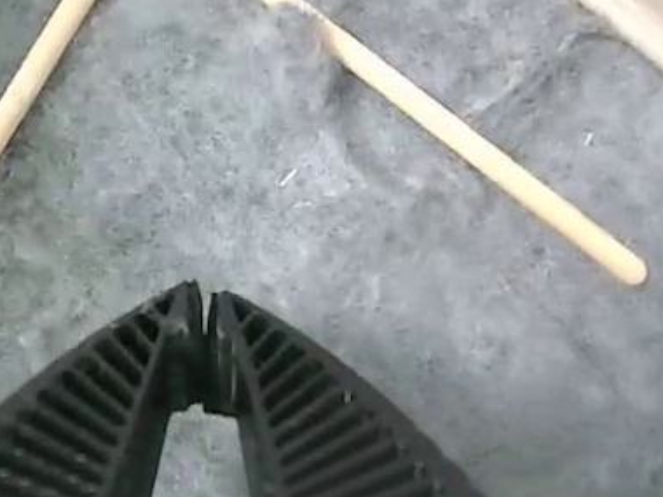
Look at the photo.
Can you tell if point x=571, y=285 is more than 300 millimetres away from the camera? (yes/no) No
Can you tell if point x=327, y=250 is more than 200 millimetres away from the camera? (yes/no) No
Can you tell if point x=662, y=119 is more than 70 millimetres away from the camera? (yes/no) Yes
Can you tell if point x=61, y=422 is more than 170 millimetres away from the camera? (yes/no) No
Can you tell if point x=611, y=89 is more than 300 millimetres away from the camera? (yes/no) No
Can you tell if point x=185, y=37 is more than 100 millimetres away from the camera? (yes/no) Yes
